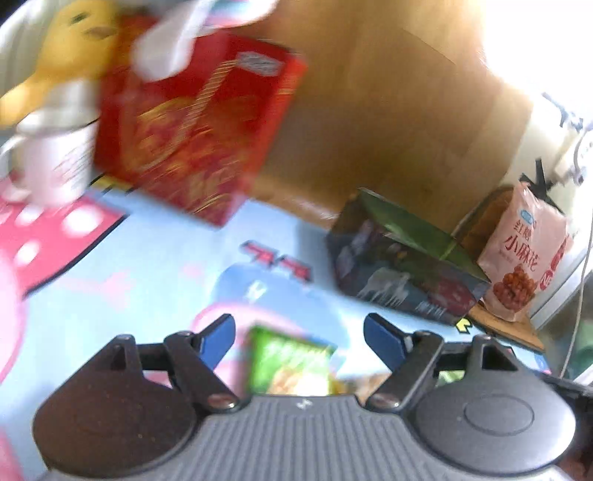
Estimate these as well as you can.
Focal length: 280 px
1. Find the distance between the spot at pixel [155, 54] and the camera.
Around 6.3 inches
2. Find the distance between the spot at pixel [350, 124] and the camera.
Around 13.5 inches
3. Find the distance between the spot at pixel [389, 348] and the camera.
Around 4.3 inches
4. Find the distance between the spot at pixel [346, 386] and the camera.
Around 7.8 inches
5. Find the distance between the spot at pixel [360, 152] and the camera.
Around 14.5 inches
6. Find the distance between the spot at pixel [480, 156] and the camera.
Around 13.6 inches
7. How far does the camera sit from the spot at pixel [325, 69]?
Around 11.8 inches
